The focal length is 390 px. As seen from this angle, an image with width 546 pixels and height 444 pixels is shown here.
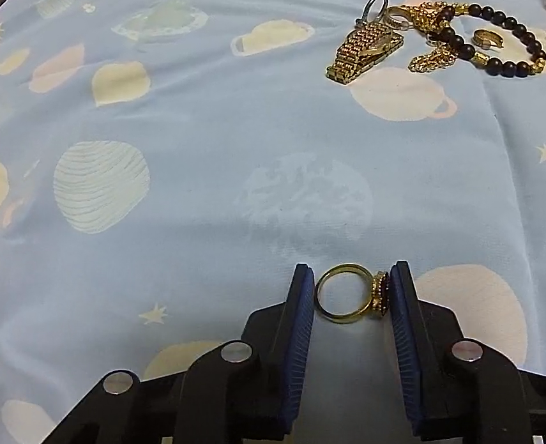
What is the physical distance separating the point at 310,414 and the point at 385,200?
0.079 metres

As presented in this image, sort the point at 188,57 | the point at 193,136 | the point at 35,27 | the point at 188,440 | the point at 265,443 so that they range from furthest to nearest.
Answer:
the point at 35,27
the point at 188,57
the point at 193,136
the point at 265,443
the point at 188,440

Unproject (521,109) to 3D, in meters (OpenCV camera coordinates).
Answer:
(0.112, -0.050, 0.149)

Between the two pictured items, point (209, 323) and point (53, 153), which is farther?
point (53, 153)

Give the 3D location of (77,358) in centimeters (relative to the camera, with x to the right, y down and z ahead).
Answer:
(-7.5, 5.1, 13.0)

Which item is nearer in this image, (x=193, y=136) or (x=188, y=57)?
(x=193, y=136)

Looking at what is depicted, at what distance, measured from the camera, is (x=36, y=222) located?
0.164 meters

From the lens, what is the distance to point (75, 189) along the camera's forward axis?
169 mm

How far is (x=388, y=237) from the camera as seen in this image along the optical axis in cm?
13.3

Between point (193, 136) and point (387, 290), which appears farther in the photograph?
point (193, 136)

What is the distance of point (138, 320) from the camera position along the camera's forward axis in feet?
0.440

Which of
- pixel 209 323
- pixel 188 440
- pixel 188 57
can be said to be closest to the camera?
pixel 188 440

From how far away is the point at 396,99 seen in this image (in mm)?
162

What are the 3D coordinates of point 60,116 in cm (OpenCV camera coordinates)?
(-12.4, -5.5, 19.8)

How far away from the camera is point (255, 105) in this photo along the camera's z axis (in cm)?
17.4

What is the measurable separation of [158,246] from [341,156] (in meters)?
0.079

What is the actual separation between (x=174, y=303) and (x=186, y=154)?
65mm

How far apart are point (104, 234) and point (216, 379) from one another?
100mm

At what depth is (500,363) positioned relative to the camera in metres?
0.069

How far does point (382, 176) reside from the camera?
5.70 inches

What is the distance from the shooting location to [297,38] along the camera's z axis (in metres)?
0.195

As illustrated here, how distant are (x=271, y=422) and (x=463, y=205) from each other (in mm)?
104

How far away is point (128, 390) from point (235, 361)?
0.080 feet
